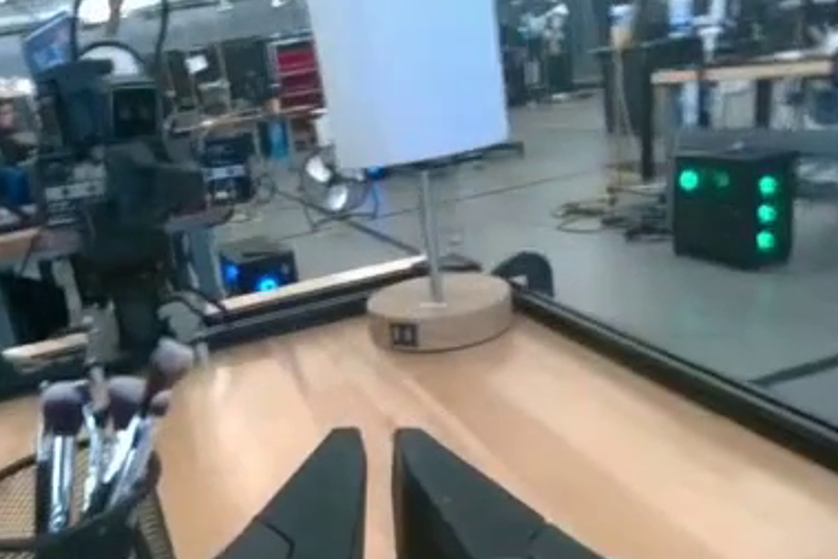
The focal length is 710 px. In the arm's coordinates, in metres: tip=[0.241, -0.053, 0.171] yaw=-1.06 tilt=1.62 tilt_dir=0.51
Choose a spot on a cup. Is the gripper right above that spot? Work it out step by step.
Cup: at (58, 535)
Going straight down, the gripper lands: below the picture
Offset right in the picture ~ -0.140 m
Offset up in the picture ~ 0.173 m
Picture right, in the arm's axes = (cos(yaw), sin(yaw)) = (cos(-1.06), sin(-1.06)) = (0.489, -0.872)
Picture up, in the arm's axes = (-sin(yaw), cos(yaw)) = (0.872, 0.489)
Move = offset right * picture right + offset up * picture up = -0.140 * (0.489, -0.872) + 0.173 * (0.872, 0.489) = (0.082, 0.207) m
Goal = tip + move = (0.241, -0.053) + (0.082, 0.207) = (0.323, 0.154) m
Distance to move = sqrt(0.082**2 + 0.207**2) = 0.223 m
Lined up (within 0.02 m)? 0.223 >= 0.02, so no
